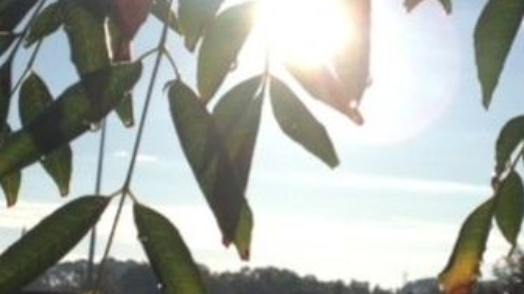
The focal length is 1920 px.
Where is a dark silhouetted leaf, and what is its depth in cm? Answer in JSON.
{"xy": [207, 157], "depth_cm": 80.0}
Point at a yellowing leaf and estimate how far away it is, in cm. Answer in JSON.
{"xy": [178, 276], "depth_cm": 84.3}
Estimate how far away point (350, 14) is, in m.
0.859
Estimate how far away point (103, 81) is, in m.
0.836
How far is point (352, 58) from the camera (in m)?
0.820
